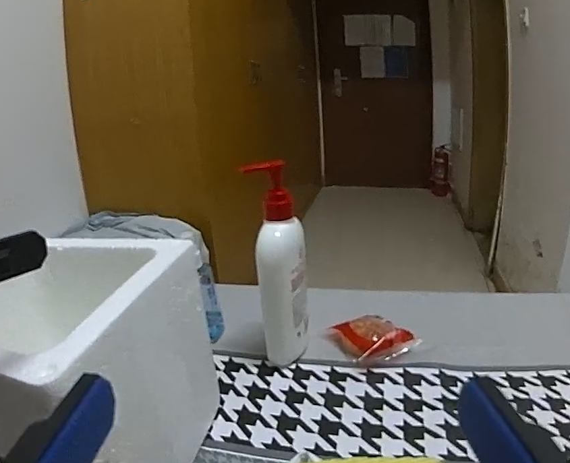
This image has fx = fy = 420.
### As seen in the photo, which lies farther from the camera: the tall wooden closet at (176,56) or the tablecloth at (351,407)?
the tall wooden closet

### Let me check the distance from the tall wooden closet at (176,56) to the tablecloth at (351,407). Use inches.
53 inches

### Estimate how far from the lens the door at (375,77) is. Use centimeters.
353 centimeters

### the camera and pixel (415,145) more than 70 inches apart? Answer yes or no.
yes

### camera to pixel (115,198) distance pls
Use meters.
1.60 meters

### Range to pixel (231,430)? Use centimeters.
32 centimeters

